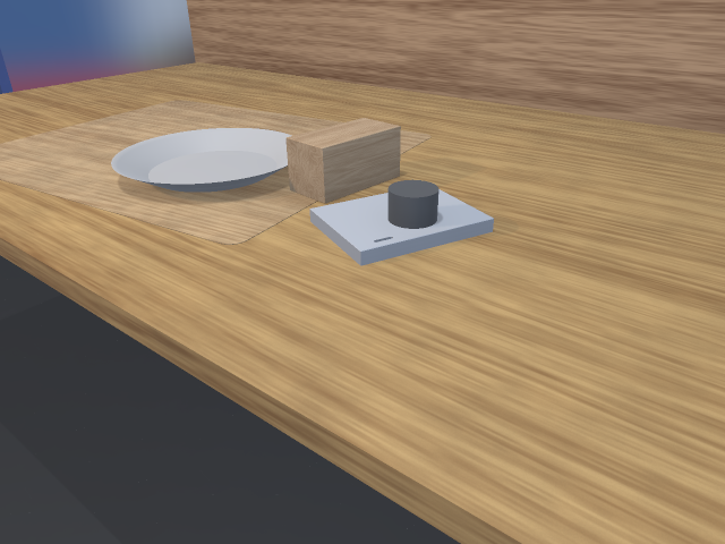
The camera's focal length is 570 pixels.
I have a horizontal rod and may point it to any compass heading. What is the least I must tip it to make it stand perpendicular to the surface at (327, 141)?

Approx. 88 deg

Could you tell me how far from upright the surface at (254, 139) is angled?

Approx. 59 deg

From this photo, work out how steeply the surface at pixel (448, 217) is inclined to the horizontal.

Approx. 0 deg

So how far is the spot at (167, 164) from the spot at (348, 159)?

Approx. 265 millimeters

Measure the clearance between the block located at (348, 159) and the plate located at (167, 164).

Approx. 10 millimeters

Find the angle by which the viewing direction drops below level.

Approx. 29 deg

